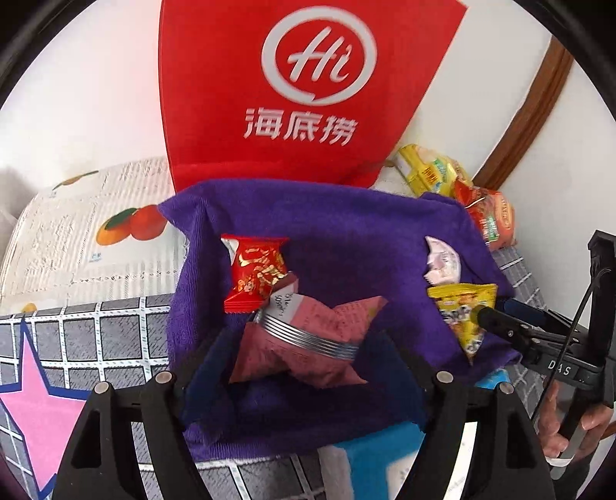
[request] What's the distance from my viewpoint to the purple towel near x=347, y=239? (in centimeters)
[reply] The estimated depth of the purple towel near x=347, y=239 from the camera is 23.0 cm.
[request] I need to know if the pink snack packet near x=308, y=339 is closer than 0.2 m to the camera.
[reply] yes
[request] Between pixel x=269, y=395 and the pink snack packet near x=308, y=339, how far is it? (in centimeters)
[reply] The vector from the pink snack packet near x=308, y=339 to pixel x=269, y=395 has a length of 5.9 cm.
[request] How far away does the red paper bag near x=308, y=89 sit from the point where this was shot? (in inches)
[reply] The range from the camera to the red paper bag near x=308, y=89 is 5.5 in.
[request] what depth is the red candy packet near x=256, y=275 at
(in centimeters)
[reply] The red candy packet near x=256, y=275 has a depth from the camera of 16.2 cm.
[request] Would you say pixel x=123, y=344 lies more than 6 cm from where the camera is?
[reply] yes
